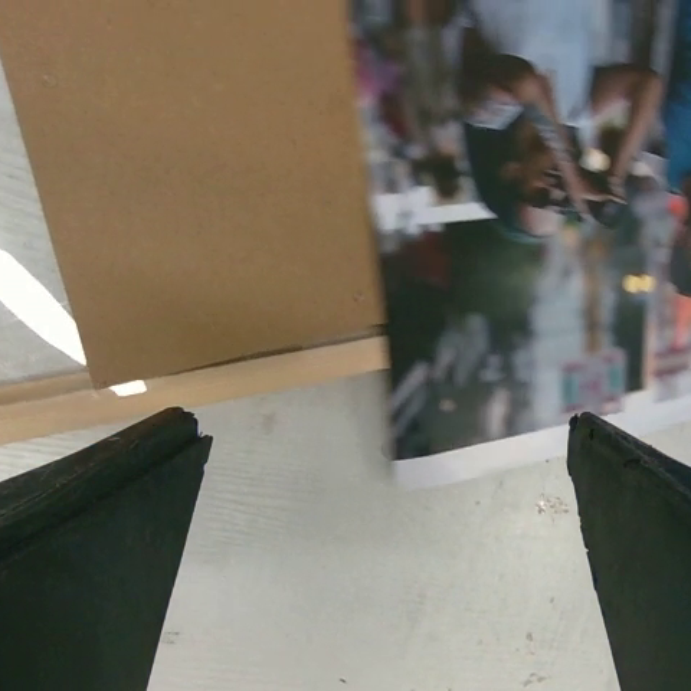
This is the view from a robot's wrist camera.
Are my finger tips less than 40cm off from the brown backing board @ (183,100)? Yes or no?
Yes
